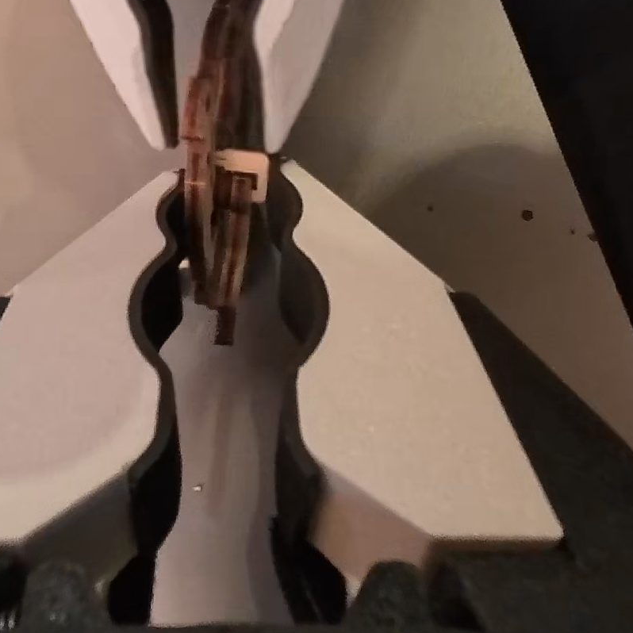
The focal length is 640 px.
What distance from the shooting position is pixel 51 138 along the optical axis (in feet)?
0.530

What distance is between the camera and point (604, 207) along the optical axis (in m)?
0.184

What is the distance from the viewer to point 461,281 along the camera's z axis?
0.545 ft

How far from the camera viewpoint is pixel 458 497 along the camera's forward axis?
0.237ft

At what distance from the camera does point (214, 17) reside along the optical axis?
0.409ft

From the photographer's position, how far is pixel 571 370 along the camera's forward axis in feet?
0.548
